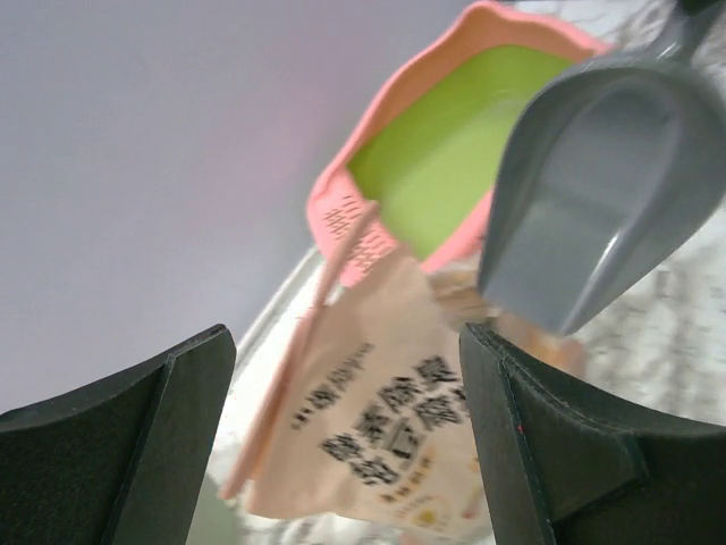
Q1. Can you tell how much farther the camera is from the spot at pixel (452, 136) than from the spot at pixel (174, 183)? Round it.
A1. Approx. 12 cm.

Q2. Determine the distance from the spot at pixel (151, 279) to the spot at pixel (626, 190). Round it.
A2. Approx. 50 cm.

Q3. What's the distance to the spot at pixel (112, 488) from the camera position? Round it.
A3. Approx. 8 cm.

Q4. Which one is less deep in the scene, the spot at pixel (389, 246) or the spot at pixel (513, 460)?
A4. The spot at pixel (513, 460).

